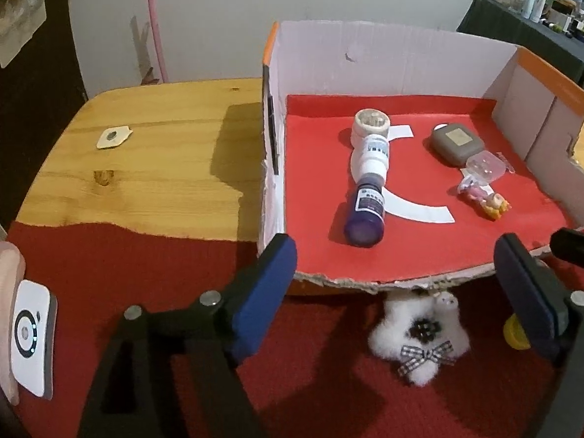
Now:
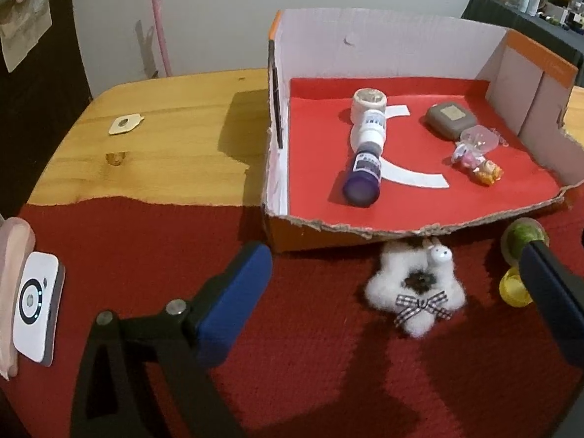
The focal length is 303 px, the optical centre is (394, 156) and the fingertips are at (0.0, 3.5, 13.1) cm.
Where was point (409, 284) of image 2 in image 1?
[414, 334]
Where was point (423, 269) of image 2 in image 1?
[428, 317]
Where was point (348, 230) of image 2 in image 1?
[353, 285]
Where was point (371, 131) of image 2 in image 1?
[373, 160]
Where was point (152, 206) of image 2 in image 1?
[142, 237]
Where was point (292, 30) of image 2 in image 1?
[290, 44]
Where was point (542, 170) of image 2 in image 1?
[549, 200]
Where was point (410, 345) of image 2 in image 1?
[414, 392]
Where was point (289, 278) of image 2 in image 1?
[289, 325]
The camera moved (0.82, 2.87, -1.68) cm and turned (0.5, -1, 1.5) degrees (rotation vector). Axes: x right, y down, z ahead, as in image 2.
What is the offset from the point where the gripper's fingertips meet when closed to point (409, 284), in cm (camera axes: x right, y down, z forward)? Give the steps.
Match in image 1: (414, 334)
Lens distortion: too large to triangulate
Depth by eye ≈ 17.4 cm
Right of the camera ≈ 0.9 cm
Down from the camera ≈ 7.9 cm
From the fingertips = (right, down, depth) - fingertips = (0.9, 7.9, 17.4) - (0.0, 3.5, 13.1) = (0.9, 4.4, 4.3) cm
Would closing now pinch that exact spot? no
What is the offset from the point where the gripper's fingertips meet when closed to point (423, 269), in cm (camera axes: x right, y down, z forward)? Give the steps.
Match in image 1: (428, 317)
Lens distortion: too large to triangulate
Depth by eye ≈ 18.3 cm
Right of the camera ≈ 1.9 cm
Down from the camera ≈ 7.2 cm
From the fingertips = (right, down, depth) - fingertips = (1.9, 7.2, 18.3) - (0.0, 3.5, 13.1) = (1.9, 3.7, 5.2) cm
Would closing now pinch that exact spot? no
